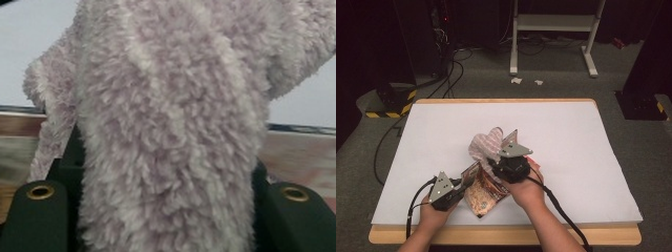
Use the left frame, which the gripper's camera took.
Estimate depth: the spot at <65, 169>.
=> 7.6 centimeters
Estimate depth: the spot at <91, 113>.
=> 7.8 centimeters
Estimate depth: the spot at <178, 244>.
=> 6.3 centimeters
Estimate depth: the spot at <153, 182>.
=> 6.7 centimeters
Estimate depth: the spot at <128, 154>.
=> 6.9 centimeters
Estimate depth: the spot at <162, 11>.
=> 8.5 centimeters
